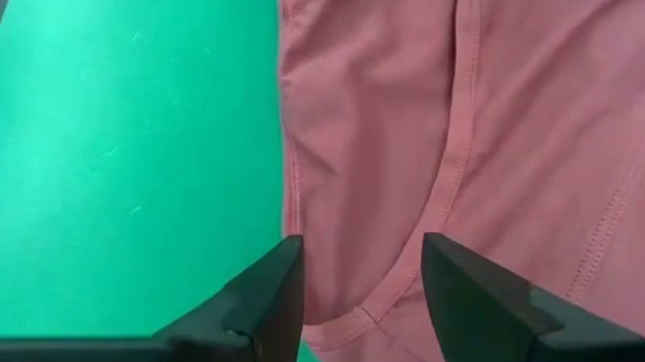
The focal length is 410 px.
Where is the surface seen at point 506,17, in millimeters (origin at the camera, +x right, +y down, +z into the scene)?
(69, -62, 155)

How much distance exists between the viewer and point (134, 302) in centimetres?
15.6

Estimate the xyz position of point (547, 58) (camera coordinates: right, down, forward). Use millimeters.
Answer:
(82, -45, 151)

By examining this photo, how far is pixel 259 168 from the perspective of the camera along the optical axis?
0.16 metres

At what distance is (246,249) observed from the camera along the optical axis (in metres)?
0.15

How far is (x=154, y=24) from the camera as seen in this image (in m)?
0.17

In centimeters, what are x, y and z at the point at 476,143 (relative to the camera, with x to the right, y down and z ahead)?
(5.6, -1.4, 15.0)

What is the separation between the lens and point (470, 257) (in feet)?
0.29

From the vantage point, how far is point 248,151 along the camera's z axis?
0.16 m

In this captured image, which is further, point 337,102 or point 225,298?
point 337,102

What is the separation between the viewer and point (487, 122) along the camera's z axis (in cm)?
15.0

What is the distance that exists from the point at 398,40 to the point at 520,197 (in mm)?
73

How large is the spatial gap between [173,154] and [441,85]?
0.351ft

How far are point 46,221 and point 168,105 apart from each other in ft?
0.22

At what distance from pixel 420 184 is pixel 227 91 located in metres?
0.08

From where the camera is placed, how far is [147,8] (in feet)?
0.57

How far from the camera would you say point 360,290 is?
0.15 metres

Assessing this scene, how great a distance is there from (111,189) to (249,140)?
5.9 centimetres

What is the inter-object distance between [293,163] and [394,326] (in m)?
0.07

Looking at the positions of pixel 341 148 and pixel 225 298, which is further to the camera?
pixel 341 148
